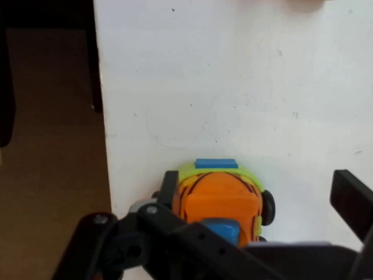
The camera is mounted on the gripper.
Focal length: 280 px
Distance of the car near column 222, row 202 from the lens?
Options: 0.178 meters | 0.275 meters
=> 0.178 meters
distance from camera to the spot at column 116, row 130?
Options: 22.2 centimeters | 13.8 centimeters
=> 22.2 centimeters
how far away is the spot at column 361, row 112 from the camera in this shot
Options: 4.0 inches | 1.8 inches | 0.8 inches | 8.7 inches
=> 8.7 inches
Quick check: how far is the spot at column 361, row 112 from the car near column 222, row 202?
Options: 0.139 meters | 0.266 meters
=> 0.139 meters
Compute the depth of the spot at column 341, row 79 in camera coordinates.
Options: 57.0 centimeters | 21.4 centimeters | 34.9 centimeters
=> 21.4 centimeters
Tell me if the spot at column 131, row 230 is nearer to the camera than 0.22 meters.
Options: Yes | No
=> Yes
